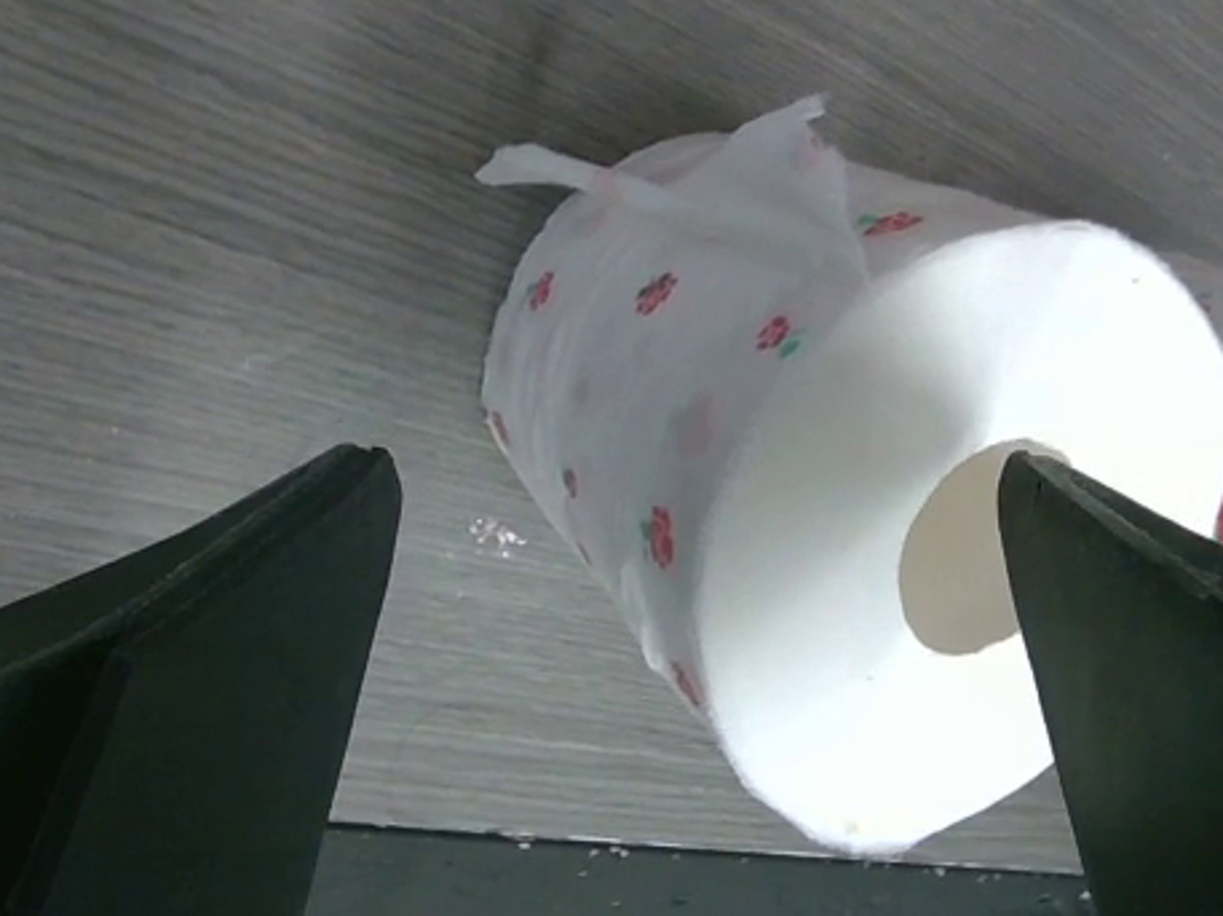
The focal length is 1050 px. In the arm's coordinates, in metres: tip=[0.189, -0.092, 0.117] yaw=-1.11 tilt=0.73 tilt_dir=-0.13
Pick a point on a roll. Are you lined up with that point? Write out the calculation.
Roll: pixel (774, 357)
Going straight down, the gripper lands at: (681, 460)
Error right in the image ~ 0.012 m
Error up in the image ~ 0.015 m
Image right, in the arm's axes = (cos(yaw), sin(yaw)) = (cos(-1.11), sin(-1.11)) = (0.445, -0.896)
Image up, in the arm's axes = (-sin(yaw), cos(yaw)) = (0.896, 0.445)
Move = error right * image right + error up * image up = 0.012 * (0.445, -0.896) + 0.015 * (0.896, 0.445) = (0.019, -0.004) m
Target = tip + move = (0.189, -0.092) + (0.019, -0.004) = (0.208, -0.096) m
Length of the move = sqrt(0.019**2 + (-0.004)**2) = 0.019 m
Lined up (within 0.02 m)? 0.019 < 0.02, so yes
